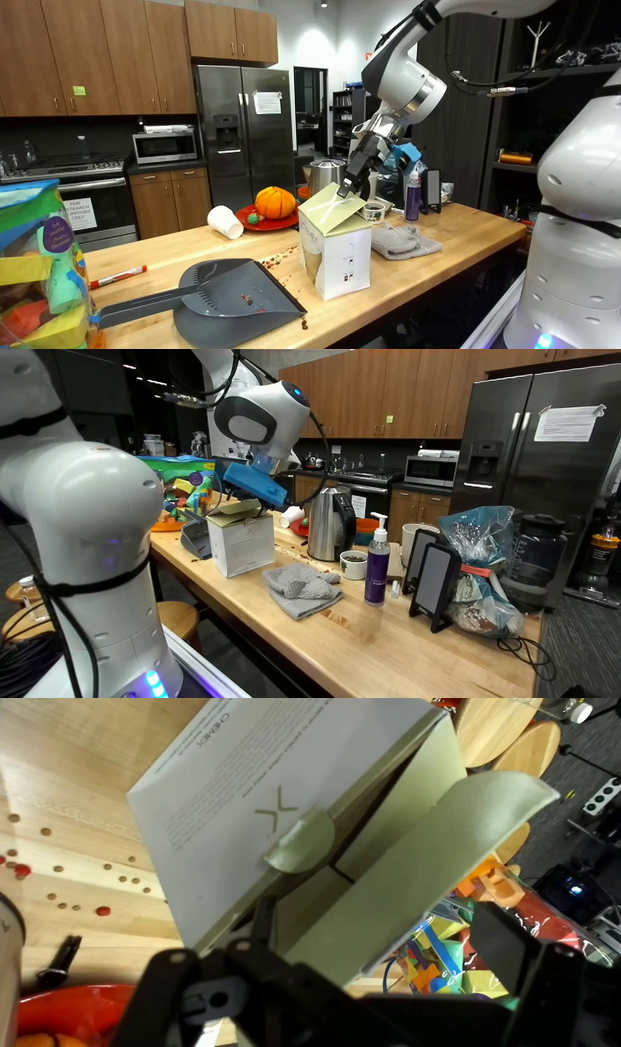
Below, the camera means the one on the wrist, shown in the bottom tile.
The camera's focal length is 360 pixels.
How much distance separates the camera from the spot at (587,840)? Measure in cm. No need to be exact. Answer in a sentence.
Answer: The spot at (587,840) sits about 496cm away.
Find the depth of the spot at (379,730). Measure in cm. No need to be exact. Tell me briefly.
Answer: Roughly 15cm from the viewpoint.
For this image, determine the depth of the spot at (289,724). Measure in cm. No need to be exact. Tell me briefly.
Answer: About 18cm.
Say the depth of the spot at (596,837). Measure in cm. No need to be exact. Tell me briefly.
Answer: Looks like 462cm.
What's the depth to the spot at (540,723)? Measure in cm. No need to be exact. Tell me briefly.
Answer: Approximately 115cm.
